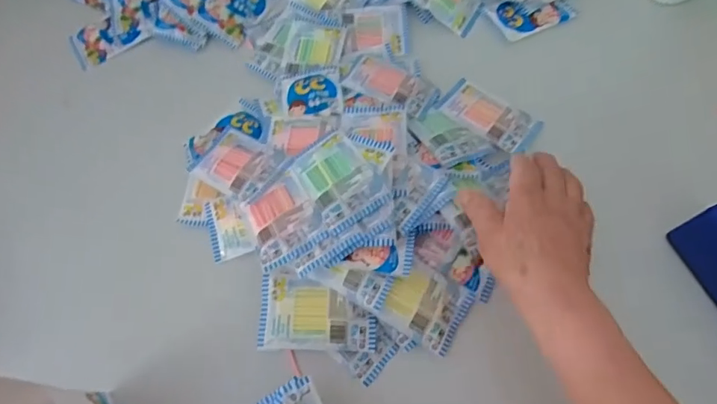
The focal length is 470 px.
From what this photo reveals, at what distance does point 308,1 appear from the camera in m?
0.577

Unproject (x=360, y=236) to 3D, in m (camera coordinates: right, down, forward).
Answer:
(0.002, 0.030, 0.402)

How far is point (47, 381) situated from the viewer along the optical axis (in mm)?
489

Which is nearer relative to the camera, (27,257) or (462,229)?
(462,229)

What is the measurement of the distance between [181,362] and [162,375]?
2.6 cm

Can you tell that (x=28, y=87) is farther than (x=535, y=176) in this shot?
Yes

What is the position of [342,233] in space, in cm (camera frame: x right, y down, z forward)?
(-1.4, 2.7, 40.1)

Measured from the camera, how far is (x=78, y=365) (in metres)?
0.515

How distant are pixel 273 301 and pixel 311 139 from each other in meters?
0.162

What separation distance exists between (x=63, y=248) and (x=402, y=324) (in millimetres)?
383

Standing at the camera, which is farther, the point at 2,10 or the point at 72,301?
the point at 2,10

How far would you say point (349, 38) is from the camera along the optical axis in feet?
1.811

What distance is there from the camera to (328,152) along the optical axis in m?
0.441

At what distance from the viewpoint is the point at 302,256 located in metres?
0.401

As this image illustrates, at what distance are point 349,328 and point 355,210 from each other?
0.341ft

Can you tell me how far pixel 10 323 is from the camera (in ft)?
1.530

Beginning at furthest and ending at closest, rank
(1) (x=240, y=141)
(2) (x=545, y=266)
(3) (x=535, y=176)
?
(1) (x=240, y=141) → (3) (x=535, y=176) → (2) (x=545, y=266)

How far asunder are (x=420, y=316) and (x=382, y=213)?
9.7 cm

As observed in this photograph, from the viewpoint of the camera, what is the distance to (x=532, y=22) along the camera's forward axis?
21.97 inches

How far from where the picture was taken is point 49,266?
502 millimetres

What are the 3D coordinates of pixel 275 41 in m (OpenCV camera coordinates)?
(-0.098, -0.189, 0.552)

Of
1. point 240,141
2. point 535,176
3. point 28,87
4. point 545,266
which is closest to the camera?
point 545,266
